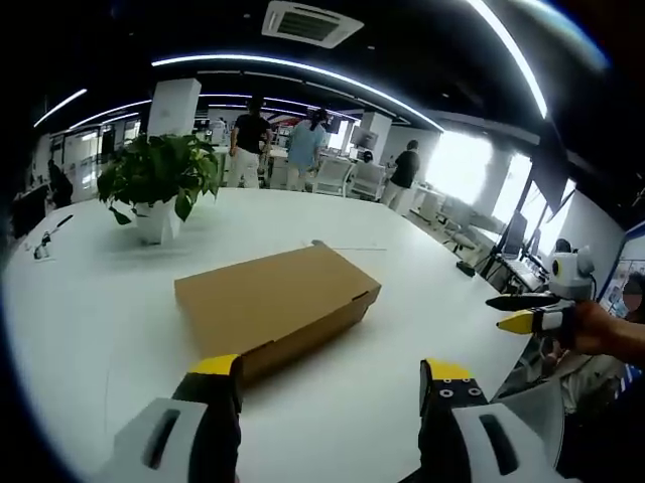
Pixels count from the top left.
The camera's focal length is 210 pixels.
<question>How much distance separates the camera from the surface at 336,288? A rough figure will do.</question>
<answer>13 in.</answer>
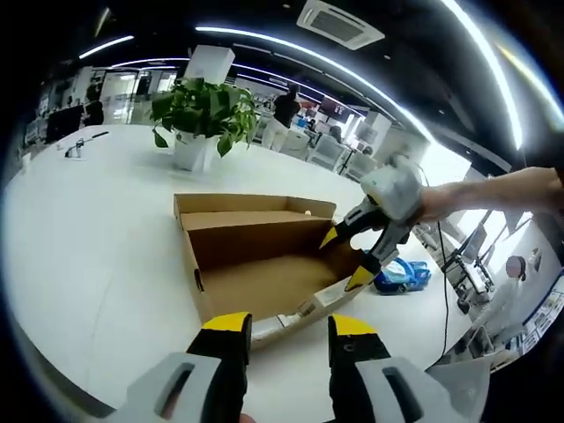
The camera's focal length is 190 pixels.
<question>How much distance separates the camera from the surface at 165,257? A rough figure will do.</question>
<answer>10 in.</answer>
